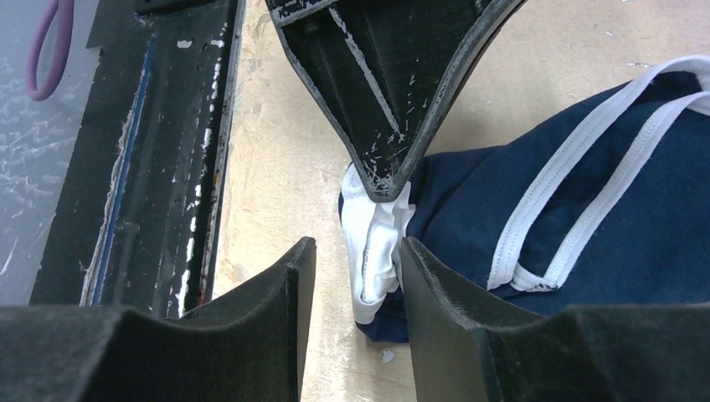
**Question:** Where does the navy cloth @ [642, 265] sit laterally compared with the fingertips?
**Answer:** I'd say 10.4 centimeters right.

